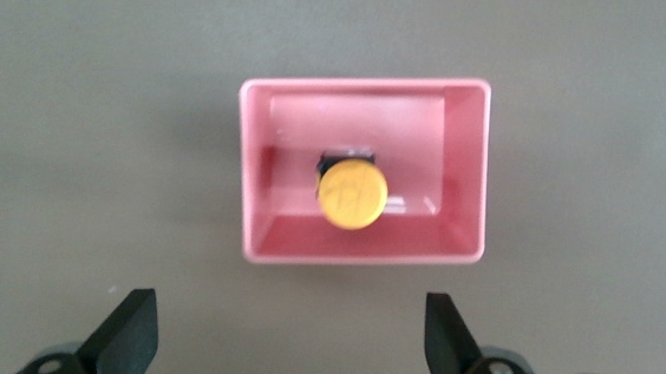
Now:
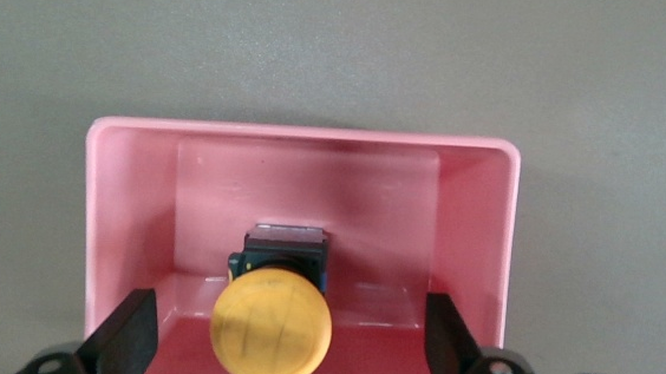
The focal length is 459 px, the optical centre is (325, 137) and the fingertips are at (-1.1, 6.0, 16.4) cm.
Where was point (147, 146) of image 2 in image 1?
[260, 99]
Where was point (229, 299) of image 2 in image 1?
[329, 177]
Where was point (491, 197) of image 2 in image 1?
[475, 117]
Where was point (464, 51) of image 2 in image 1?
[457, 26]
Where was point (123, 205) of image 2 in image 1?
[254, 135]
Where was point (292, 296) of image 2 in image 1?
[365, 173]
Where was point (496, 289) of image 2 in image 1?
[479, 172]
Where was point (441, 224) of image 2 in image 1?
[447, 143]
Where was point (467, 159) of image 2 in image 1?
[460, 97]
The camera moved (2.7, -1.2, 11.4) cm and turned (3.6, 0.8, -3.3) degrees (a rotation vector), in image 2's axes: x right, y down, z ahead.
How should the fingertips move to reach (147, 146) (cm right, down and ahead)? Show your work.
Same point in image 1: (260, 99)
Lens distortion: small
With the camera's turn undone = (260, 99) rotated by (-3.6, -0.8, 3.3) degrees = (255, 124)
Disparity in x = 255 − 147 = 108 px
Pixels from centre = 255 − 325 = -70 px
Depth = (focal length × move right − pixels from centre × move ahead) ÷ disparity = (459 × 2.7 − (-70) × 11.4) ÷ 108 = (1239.3 − (-798)) ÷ 108 = 2037.3 ÷ 108 = 18.9 cm
Right of the camera = (x − centre x) × depth ÷ focal length = (147 − 325) × 18.9 ÷ 459 = -7.3 cm
Down from the camera = (y − centre y) × depth ÷ focal length = (146 − 137) × 18.9 ÷ 459 = 0.4 cm
From the fingertips = (right, down, depth) − fingertips = (-7.3, 0.4, 18.9) − (-1.1, 6.0, 16.4) = (-6.2, -5.6, 2.5) cm
Between the fingers? no
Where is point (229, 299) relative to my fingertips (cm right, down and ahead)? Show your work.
Same point in image 1: (329, 177)
Lens distortion: small
With the camera's turn undone = (329, 177) rotated by (-3.6, -0.8, 3.3) degrees = (319, 206)
Disparity in y = 206 − 299 = -93 px
Pixels from centre = 206 − 137 = 69 px
Depth = (focal length × move down − pixels from centre × move ahead) ÷ disparity = (459 × (-1.2) − 69 × 11.4) ÷ (-93) = (-550.8 − 786.6) ÷ (-93) = -1337.4 ÷ (-93) = 14.4 cm
Right of the camera = (x − centre x) × depth ÷ focal length = (229 − 325) × 14.4 ÷ 459 = -3.0 cm
Down from the camera = (y − centre y) × depth ÷ focal length = (299 − 137) × 14.4 ÷ 459 = 5.1 cm
From the fingertips = (right, down, depth) − fingertips = (-3.0, 5.1, 14.4) − (-1.1, 6.0, 16.4) = (-1.9, -0.9, -2.0) cm
Between the fingers? maybe
